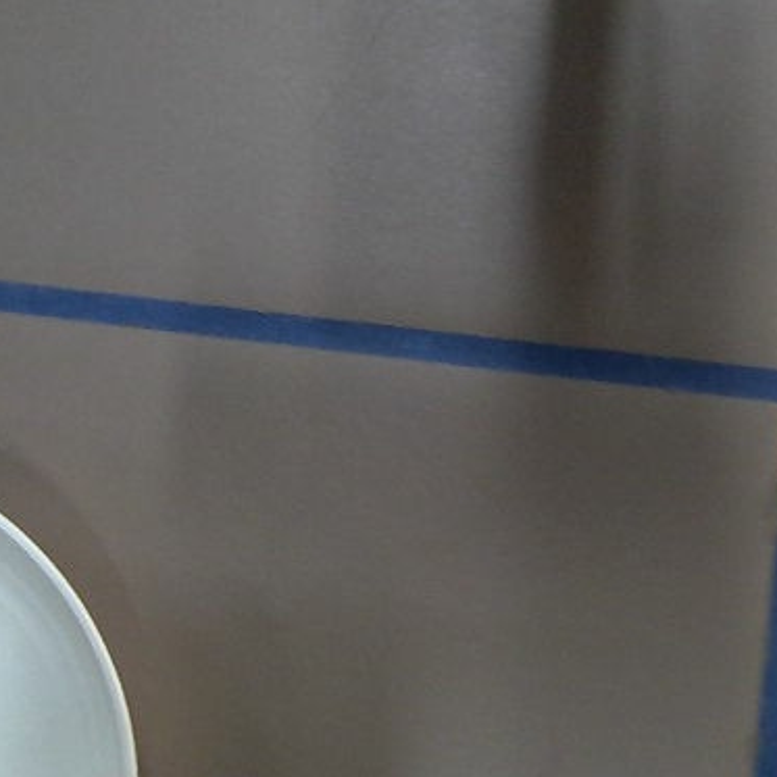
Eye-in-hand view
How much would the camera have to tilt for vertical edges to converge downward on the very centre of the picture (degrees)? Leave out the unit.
6
